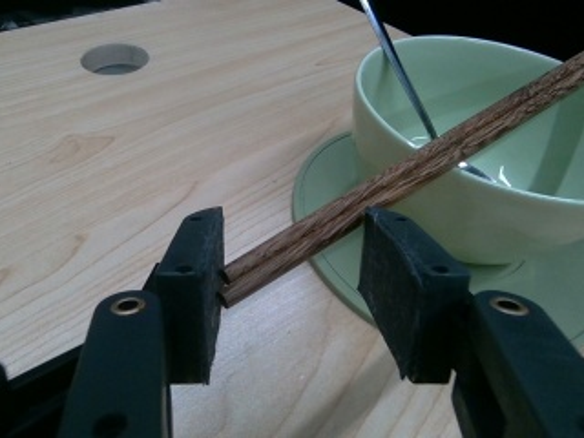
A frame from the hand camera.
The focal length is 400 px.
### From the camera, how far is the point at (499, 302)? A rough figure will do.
Somewhere near 71 mm.

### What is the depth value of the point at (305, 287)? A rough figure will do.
Close to 179 mm.

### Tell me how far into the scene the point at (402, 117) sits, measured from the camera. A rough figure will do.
226 mm or so.

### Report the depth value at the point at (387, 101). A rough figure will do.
I'd say 211 mm.

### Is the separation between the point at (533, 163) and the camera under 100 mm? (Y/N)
N.

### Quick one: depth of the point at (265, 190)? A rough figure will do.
It's 217 mm away.

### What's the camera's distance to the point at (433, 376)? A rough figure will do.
Looks like 78 mm.

